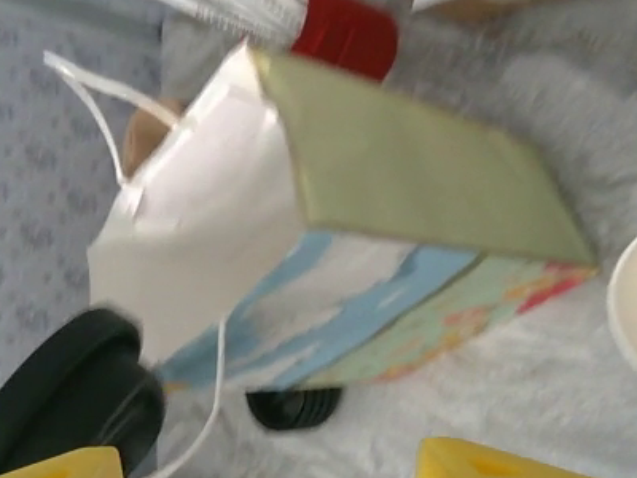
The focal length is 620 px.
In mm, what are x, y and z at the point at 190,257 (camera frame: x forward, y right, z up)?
(377, -79, -11)

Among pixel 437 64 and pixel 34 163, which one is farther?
pixel 34 163

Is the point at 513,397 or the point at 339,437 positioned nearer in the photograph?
the point at 513,397

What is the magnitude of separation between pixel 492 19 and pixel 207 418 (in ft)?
1.811

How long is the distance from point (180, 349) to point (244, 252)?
0.210 feet

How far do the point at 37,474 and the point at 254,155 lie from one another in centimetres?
31.7

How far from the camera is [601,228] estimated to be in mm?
441

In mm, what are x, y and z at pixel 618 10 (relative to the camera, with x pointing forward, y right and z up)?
(446, 206, 158)

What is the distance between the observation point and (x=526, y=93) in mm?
491

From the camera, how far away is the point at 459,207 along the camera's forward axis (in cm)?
34.7

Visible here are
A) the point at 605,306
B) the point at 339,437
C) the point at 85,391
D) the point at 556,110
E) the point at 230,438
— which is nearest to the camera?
the point at 85,391

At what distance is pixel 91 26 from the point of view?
3.107 ft

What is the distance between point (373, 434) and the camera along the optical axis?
1.875ft

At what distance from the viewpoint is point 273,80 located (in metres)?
0.296

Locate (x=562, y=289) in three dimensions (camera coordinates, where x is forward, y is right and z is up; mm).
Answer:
(449, 169, -35)

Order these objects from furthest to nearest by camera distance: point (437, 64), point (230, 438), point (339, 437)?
1. point (230, 438)
2. point (339, 437)
3. point (437, 64)

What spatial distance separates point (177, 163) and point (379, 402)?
1.007 ft

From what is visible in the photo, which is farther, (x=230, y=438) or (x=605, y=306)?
(x=230, y=438)

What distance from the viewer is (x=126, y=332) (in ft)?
0.504

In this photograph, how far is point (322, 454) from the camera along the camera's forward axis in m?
0.617

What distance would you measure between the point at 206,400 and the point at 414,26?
0.503m

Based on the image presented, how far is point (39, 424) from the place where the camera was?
0.438ft

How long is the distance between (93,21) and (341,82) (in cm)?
75.4
